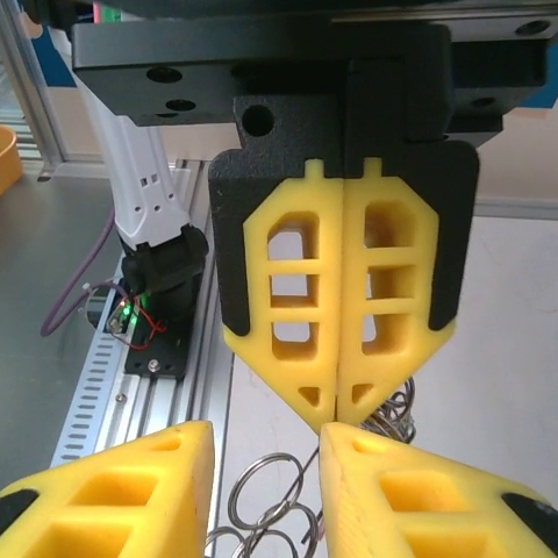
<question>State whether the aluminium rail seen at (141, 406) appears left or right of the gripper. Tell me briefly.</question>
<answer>It's left for the aluminium rail seen at (141, 406).</answer>
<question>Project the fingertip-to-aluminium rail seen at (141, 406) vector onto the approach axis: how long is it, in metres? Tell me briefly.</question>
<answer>Estimated 0.312 metres.</answer>
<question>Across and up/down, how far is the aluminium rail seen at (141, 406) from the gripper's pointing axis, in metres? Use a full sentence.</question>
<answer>It's 0.136 metres to the left and 0.276 metres down in the gripper's frame.</answer>
